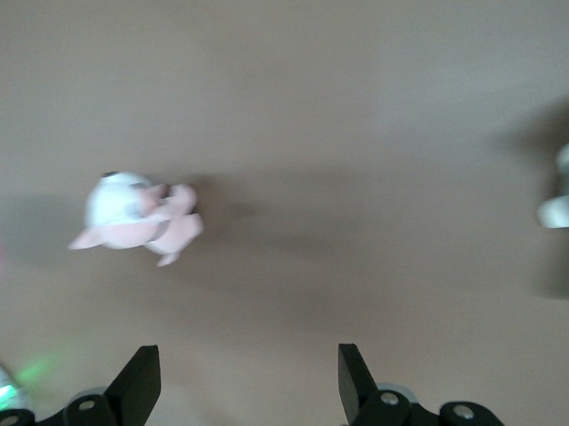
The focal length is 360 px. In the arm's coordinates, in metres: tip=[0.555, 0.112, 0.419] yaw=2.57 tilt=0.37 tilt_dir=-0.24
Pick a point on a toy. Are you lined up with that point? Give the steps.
Toy: pixel (130, 212)
Spot straight below the gripper: (358, 201)
Error right in the picture ≈ -0.292 m
Error up in the picture ≈ -0.004 m
Picture right, in the arm's axes = (cos(yaw), sin(yaw)) = (cos(2.57), sin(2.57)) = (-0.841, 0.541)
Picture up, in the arm's axes = (-sin(yaw), cos(yaw)) = (-0.541, -0.841)
Move = error right × picture right + error up × picture up = -0.292 × (-0.841, 0.541) + (-0.004) × (-0.541, -0.841) = (0.248, -0.155) m
Target = tip + move = (0.555, 0.112) + (0.248, -0.155) = (0.803, -0.043) m
Distance to move = √(0.248² + (-0.155)²) = 0.292 m
Lined up (within 0.02 m)? 0.292 ≥ 0.02, so no
